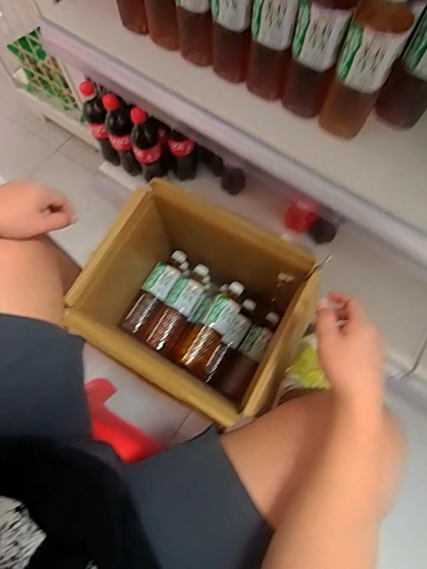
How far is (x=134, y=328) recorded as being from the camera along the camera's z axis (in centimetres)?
76.9

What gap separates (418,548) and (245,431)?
29.10 inches

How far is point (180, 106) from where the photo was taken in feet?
1.802

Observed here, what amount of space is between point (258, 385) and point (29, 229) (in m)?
0.366

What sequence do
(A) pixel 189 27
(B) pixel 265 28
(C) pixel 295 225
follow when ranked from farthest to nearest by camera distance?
1. (C) pixel 295 225
2. (A) pixel 189 27
3. (B) pixel 265 28

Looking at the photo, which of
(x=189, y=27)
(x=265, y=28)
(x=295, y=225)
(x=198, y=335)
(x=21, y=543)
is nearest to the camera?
(x=21, y=543)

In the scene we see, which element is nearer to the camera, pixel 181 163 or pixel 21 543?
pixel 21 543

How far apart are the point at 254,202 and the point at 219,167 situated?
4.92 inches

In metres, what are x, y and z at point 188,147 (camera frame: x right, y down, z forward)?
(-0.057, -0.313, 0.803)

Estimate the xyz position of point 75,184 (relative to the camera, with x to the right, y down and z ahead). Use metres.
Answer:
(-0.424, -0.310, 1.108)

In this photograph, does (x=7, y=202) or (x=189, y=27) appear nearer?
(x=7, y=202)

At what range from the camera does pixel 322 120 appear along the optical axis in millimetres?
501

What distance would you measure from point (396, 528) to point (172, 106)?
109.2 cm

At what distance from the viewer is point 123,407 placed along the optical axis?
88.7 cm

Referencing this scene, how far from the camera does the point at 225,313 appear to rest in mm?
774

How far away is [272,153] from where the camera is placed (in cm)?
50.3

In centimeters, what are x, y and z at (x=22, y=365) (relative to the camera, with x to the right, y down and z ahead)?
(-23.2, 9.6, 46.0)

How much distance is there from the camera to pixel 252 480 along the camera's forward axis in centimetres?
42.5

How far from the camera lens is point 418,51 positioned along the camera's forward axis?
1.294 feet

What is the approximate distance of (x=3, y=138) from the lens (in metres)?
1.273

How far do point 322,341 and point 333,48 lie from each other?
33.7 cm

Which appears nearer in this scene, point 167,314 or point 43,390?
point 43,390

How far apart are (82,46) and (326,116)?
1.362 feet
